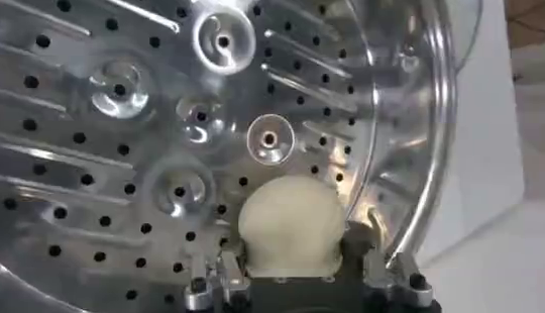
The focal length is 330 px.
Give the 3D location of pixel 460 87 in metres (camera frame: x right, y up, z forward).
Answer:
(0.298, 0.109, 0.513)

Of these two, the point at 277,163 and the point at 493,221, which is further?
the point at 493,221

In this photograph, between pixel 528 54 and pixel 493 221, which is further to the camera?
pixel 528 54

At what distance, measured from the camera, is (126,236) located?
8.46 inches

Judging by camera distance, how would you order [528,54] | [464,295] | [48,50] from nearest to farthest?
[48,50], [464,295], [528,54]

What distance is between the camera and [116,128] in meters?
0.20

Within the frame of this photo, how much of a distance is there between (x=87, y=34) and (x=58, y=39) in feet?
0.05

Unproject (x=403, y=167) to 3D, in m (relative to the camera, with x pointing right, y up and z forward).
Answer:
(0.092, -0.008, 0.229)

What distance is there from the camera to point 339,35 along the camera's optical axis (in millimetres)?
251

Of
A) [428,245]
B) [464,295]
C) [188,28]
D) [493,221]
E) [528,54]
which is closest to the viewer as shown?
[188,28]

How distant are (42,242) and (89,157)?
0.06 m

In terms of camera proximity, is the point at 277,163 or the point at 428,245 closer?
the point at 277,163

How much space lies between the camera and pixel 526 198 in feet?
1.96

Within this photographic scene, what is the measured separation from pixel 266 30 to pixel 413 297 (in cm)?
18.6

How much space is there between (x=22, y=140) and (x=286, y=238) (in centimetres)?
15.7

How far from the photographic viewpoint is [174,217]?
0.22 metres

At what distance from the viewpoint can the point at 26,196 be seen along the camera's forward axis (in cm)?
18.8

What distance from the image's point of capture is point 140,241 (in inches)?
8.60

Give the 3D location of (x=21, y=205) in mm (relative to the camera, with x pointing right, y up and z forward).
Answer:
(-142, -28, 188)

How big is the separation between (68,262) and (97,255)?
16 millimetres

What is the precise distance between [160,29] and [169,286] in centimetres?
16.6

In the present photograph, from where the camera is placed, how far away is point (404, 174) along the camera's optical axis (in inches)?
8.95

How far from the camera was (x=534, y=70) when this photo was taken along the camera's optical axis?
1072 mm
